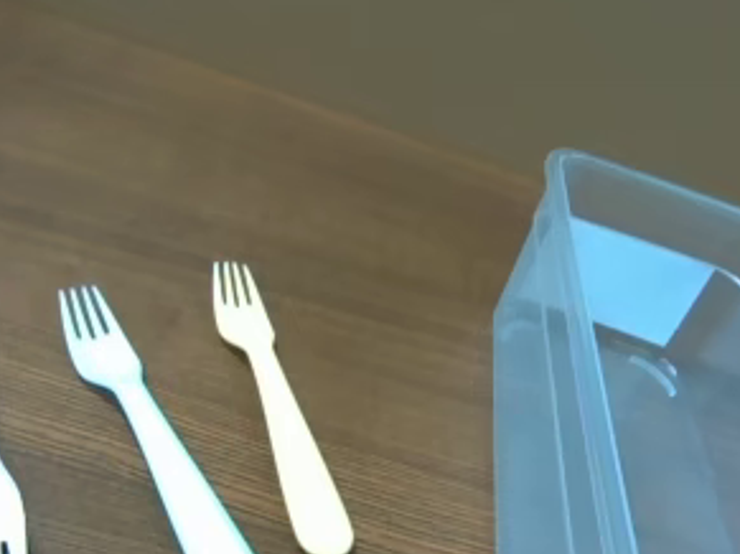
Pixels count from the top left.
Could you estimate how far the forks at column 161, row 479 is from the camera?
296 millimeters.

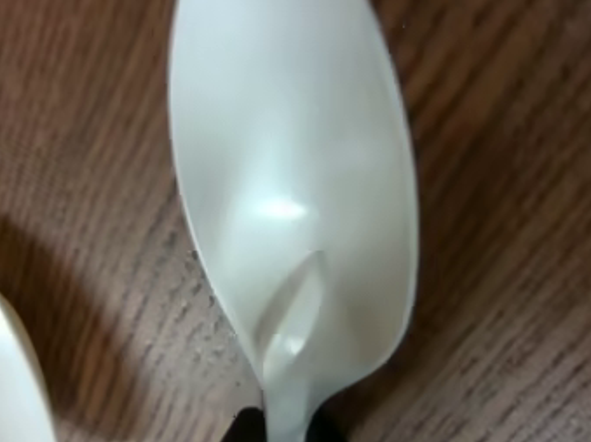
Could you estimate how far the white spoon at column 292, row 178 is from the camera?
78 millimeters.

